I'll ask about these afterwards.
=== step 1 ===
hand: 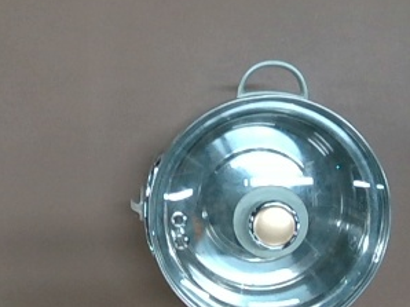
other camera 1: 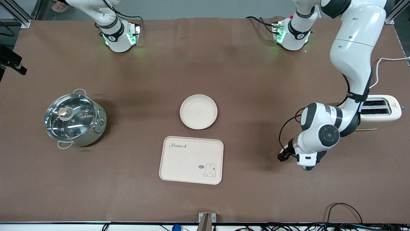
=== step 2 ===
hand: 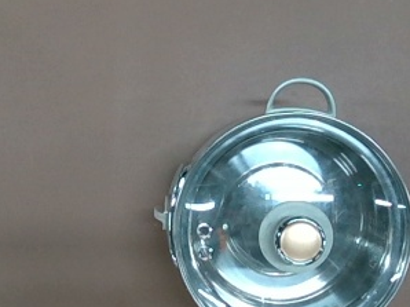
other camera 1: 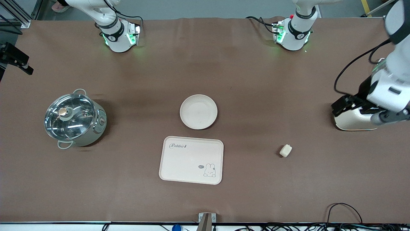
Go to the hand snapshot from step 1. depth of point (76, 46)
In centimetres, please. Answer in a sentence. I'd estimate 66.1cm.
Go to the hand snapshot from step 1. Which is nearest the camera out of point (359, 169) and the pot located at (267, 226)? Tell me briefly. The pot located at (267, 226), I think.
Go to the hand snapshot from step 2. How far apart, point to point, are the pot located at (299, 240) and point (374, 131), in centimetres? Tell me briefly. 24.6cm
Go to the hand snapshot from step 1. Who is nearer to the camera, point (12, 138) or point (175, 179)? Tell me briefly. point (175, 179)
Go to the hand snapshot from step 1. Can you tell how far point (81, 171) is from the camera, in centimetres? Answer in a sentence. That's 66.4cm.
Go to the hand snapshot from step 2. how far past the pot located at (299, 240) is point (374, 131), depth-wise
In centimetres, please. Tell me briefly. Looks like 18.2cm.
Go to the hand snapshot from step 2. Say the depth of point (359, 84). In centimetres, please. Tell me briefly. 66.9cm from the camera.
